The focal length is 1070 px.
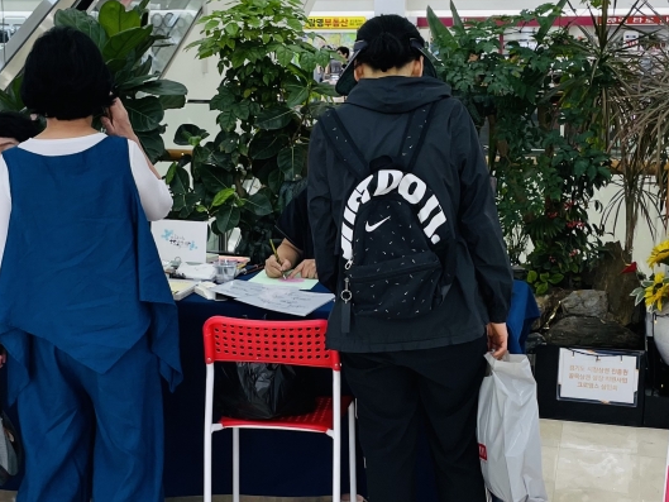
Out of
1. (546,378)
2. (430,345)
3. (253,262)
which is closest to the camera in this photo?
(430,345)

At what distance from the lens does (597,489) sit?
3790 mm

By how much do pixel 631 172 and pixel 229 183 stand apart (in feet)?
5.56

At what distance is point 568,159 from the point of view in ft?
14.5

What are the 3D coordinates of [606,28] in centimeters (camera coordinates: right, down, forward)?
(112, -92, 446)

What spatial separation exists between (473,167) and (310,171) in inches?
16.6

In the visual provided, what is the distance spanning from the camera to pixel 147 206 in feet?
9.28

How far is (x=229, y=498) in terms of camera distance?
365 cm

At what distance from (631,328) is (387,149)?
232cm

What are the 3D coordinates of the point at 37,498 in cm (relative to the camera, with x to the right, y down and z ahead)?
(-83, 69, 295)

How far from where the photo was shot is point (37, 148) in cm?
273

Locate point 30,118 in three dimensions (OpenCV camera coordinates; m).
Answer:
(-1.05, -0.46, 3.66)

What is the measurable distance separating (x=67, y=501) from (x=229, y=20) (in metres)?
1.90

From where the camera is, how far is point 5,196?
2.79 meters

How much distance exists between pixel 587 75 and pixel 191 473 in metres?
2.33

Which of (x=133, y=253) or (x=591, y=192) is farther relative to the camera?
(x=591, y=192)

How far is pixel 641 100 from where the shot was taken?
4441mm

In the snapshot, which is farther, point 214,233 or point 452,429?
point 214,233

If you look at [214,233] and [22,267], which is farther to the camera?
[214,233]

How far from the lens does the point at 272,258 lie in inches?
131

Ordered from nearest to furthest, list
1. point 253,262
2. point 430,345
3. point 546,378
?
point 430,345 < point 253,262 < point 546,378

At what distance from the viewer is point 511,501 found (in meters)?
2.80

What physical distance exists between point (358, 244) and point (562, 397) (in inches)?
85.7
